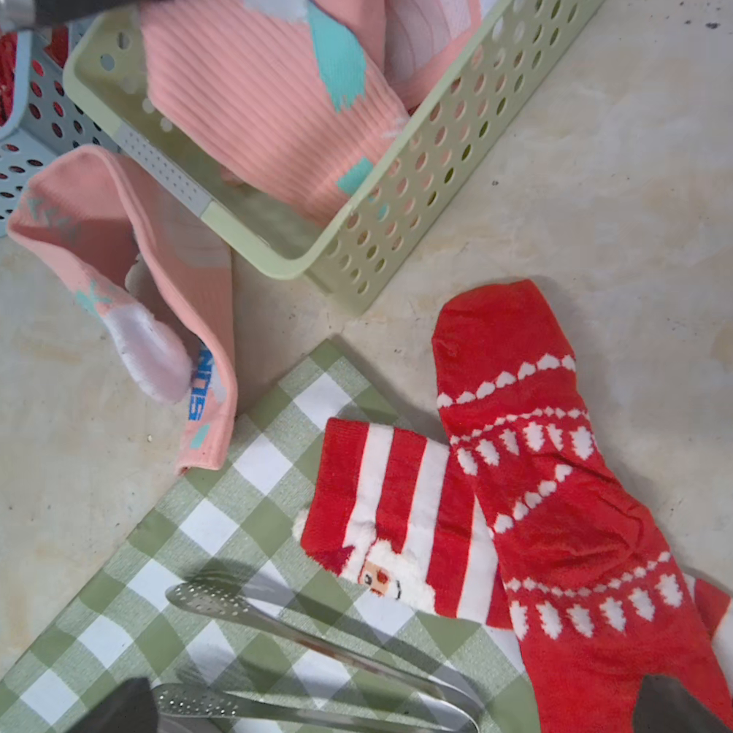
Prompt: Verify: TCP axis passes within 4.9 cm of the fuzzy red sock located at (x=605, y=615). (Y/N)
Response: N

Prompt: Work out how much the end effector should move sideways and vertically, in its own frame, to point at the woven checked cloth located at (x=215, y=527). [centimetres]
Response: left 11 cm / down 9 cm

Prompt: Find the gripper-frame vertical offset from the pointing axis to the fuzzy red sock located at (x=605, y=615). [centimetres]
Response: down 8 cm

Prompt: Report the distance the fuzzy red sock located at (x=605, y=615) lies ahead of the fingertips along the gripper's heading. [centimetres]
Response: 9 cm

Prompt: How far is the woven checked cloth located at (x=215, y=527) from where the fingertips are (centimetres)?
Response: 21 cm

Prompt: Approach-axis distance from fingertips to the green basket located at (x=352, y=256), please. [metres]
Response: 0.18 m

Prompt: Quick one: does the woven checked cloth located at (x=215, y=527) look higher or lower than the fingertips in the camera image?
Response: higher

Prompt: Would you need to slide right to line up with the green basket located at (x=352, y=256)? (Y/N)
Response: N

